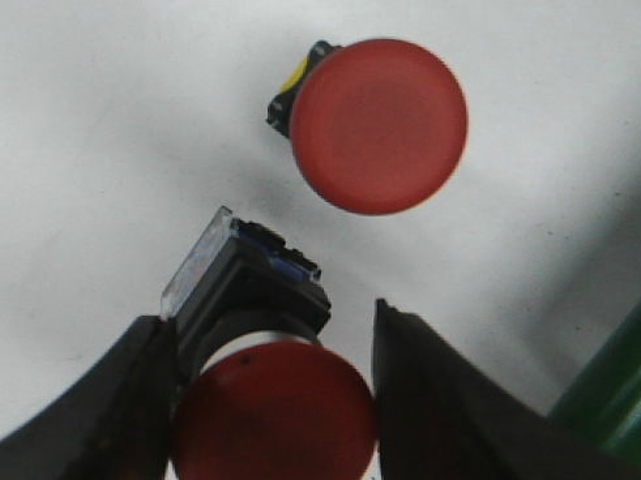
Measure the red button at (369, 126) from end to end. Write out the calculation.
True size ≈ 3.8 cm
Endpoints: (290, 126), (466, 126)
Size in pixels = 466 − 290 = 176 px
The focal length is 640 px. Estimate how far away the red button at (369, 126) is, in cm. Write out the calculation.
Depth = focal length × true size ÷ size in pixels = 640 × 3.8 ÷ 176 = 13.8 cm
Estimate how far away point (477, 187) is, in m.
0.218
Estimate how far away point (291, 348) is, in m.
0.113
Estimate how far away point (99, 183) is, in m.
0.213
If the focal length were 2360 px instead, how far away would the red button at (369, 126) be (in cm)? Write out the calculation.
Depth = focal length × true size ÷ size in pixels = 2360 × 3.8 ÷ 176 = 51.0 cm
